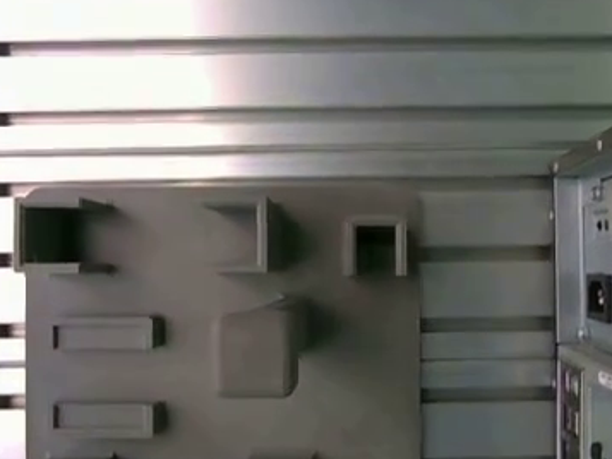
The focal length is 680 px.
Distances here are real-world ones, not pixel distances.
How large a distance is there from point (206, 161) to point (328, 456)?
17.9 cm

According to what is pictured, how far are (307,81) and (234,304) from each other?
0.132 meters

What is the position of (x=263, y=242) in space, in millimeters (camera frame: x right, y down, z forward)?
(-21, 7, 342)

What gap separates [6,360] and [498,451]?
284 millimetres

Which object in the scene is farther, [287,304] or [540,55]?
[540,55]

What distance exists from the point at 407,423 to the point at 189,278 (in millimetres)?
145

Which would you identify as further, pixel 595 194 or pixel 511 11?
pixel 511 11

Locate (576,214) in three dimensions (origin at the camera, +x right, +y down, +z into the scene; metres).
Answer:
(0.149, -0.008, 0.360)

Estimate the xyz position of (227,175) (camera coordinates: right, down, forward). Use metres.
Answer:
(-0.044, -0.030, 0.393)

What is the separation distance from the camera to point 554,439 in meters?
0.367

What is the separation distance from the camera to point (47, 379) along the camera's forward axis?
38.8cm

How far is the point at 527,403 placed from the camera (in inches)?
14.57

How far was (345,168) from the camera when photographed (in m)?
0.387

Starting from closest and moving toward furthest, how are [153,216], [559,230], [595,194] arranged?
[595,194] → [559,230] → [153,216]

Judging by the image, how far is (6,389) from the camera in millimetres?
399

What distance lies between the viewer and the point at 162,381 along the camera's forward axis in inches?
15.06

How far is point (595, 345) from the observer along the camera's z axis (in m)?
0.337

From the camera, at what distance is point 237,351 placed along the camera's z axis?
0.785 feet

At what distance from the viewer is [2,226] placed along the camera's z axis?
1.324ft

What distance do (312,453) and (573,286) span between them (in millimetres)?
171

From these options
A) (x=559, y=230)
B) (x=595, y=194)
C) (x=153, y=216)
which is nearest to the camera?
(x=595, y=194)

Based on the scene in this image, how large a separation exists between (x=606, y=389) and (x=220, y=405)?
0.205 metres
